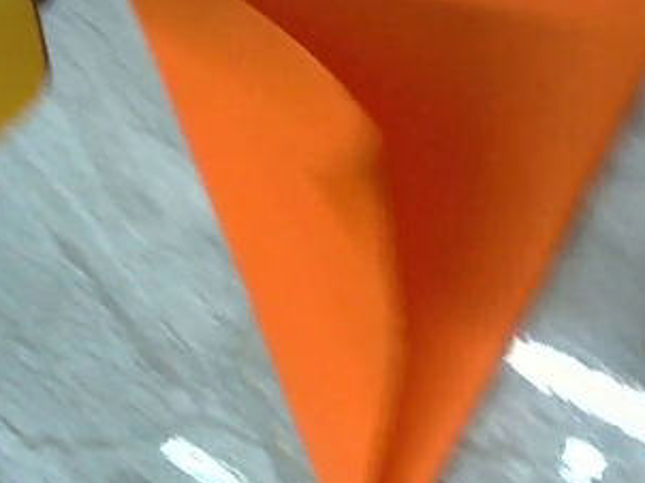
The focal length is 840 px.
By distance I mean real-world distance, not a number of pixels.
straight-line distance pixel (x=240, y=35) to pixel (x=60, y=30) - 5.4 cm.
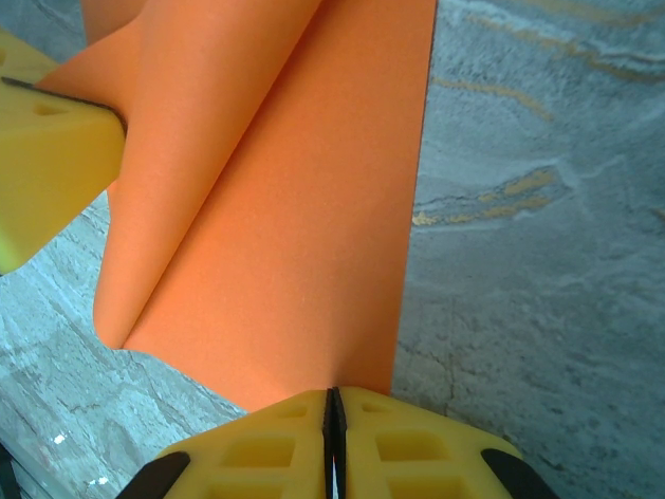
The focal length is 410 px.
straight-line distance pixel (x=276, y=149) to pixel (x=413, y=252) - 3.3 cm.
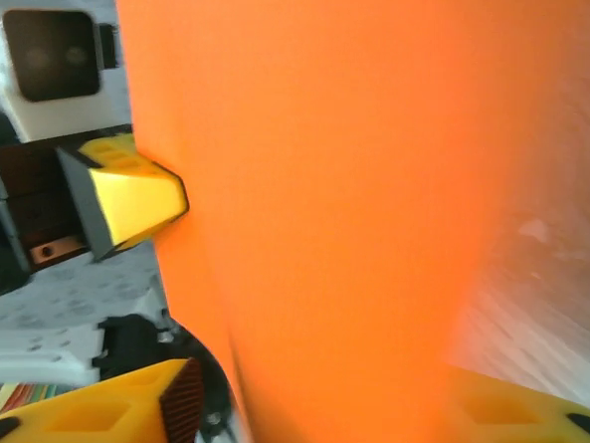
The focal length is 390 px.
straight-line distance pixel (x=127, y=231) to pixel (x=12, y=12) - 11.0 cm.
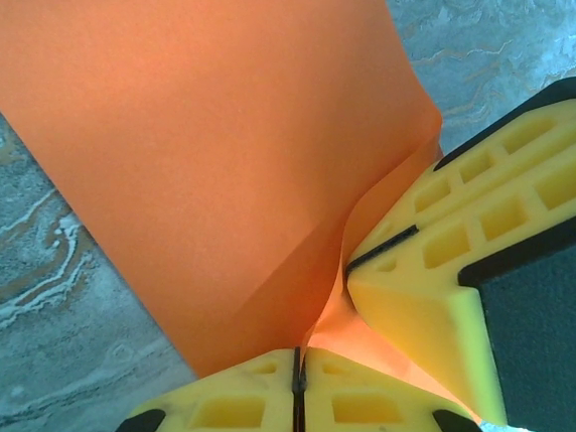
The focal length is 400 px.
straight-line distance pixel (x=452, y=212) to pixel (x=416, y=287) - 2.0 cm.
